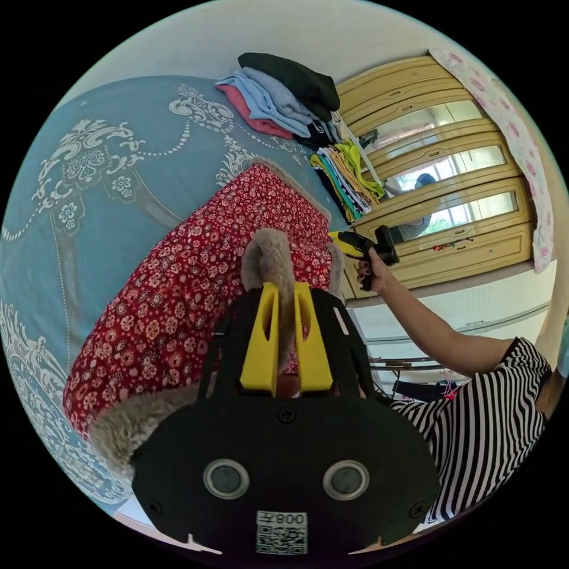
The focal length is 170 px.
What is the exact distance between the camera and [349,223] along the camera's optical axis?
0.792m

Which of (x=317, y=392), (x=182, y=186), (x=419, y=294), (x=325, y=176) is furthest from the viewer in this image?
(x=419, y=294)

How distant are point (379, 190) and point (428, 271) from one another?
1.049 meters

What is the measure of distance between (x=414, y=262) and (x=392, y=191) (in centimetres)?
65.7

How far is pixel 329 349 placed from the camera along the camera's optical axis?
7.6 centimetres

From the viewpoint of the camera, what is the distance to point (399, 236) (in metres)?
1.197

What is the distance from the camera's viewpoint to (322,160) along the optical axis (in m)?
0.639

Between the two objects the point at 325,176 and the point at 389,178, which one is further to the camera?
the point at 389,178

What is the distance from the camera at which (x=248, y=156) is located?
1.206 feet

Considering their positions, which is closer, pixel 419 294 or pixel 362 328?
pixel 419 294

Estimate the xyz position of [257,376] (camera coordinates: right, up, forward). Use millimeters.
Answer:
(-13, -37, 64)

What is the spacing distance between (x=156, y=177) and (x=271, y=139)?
1.621ft

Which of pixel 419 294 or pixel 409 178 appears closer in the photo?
pixel 409 178

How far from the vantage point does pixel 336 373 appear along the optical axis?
65 mm

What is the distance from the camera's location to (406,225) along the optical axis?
3.649 feet

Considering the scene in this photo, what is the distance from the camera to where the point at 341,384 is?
0.200ft

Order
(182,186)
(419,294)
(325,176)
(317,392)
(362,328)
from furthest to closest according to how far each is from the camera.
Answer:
1. (362,328)
2. (419,294)
3. (325,176)
4. (182,186)
5. (317,392)

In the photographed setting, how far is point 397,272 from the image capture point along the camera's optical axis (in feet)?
4.504

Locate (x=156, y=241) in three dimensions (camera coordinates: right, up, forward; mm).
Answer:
(-210, 77, 211)

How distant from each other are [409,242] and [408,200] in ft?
1.194

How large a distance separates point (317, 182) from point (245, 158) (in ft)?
1.342

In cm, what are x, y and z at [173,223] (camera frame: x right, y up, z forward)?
(-19.7, 11.4, 23.3)

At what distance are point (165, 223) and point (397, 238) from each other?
1557 millimetres
